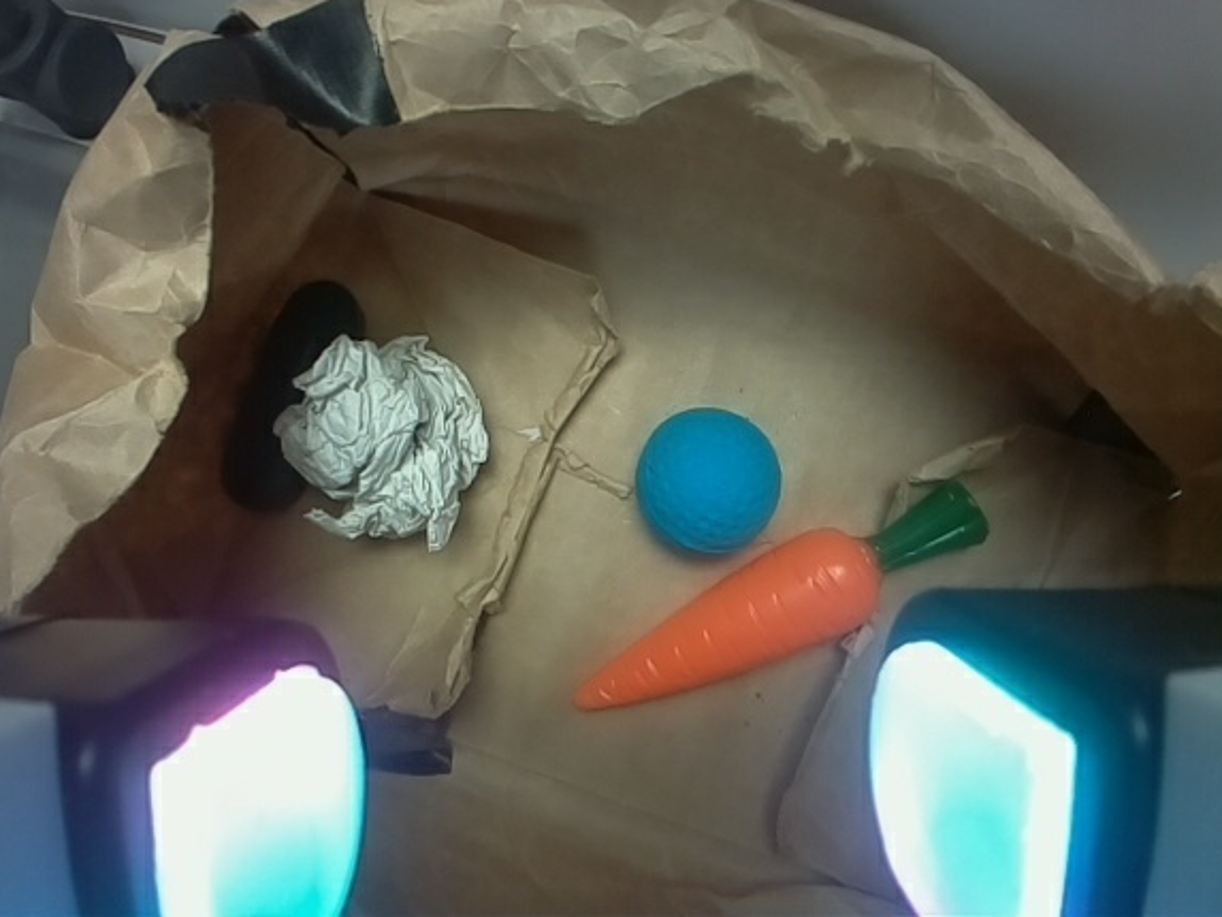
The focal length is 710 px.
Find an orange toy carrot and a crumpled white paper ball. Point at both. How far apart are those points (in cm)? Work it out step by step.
Orange toy carrot: pixel (743, 617), depth ≈ 19.3 cm
Crumpled white paper ball: pixel (382, 438), depth ≈ 17.7 cm
Offset across the image ≈ 10.7 cm
Depth offset = 19.3 − 17.7 = 1.6 cm
Straight-line distance = √(offset across the image² + depth offset²) = √(10.7² + 1.6²) = 10.8 cm
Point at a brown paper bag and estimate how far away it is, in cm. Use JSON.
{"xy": [819, 126], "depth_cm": 12.9}
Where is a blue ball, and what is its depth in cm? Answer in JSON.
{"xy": [709, 480], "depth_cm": 18.3}
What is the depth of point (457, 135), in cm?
19.4
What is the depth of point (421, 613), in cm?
21.3
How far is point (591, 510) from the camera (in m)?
0.22
